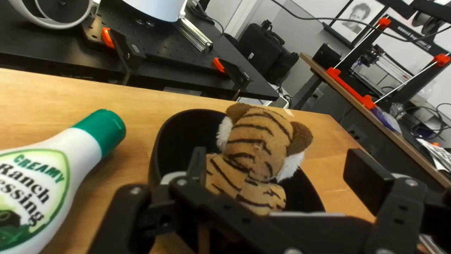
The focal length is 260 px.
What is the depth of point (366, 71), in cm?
169.8
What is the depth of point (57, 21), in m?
0.346
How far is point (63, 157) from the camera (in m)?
0.165
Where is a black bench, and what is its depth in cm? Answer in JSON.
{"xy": [159, 53], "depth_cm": 43.2}
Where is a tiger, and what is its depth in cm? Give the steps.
Position in the image: (258, 140)
Opposite edges: (216, 139), (295, 172)
Span in pixels = √((295 − 216)² + (172 − 139)²) = 86 px
True span ≈ 6.6 cm
Depth = focal length × true span ÷ span in pixels = 260 × 6.6 ÷ 86 = 20.0 cm
